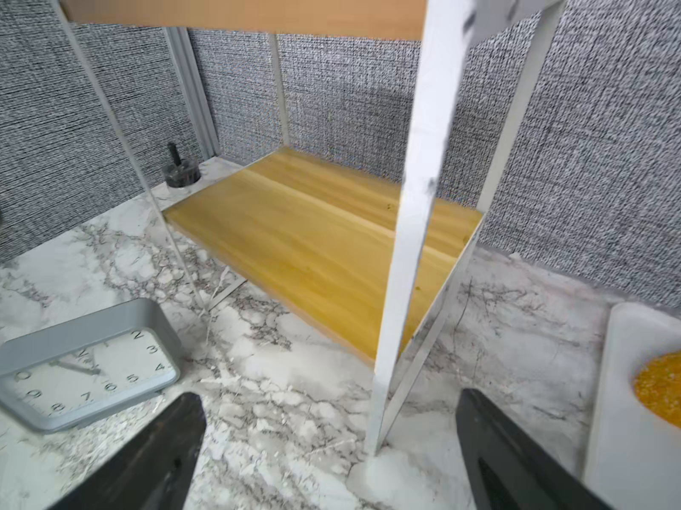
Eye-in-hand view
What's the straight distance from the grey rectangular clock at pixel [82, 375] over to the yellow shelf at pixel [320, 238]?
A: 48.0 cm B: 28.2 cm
B
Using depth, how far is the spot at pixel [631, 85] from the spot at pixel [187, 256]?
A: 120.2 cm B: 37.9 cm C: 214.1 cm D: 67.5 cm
D
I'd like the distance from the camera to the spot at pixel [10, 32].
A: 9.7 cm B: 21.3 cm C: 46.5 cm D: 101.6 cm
C
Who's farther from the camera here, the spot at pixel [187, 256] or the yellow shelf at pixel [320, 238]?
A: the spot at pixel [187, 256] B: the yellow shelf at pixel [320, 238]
A
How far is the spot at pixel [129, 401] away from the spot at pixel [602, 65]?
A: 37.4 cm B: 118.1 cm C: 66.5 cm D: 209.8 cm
C
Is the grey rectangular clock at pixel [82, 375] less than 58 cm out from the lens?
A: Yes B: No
A
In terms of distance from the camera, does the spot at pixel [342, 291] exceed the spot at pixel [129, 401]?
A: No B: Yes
A
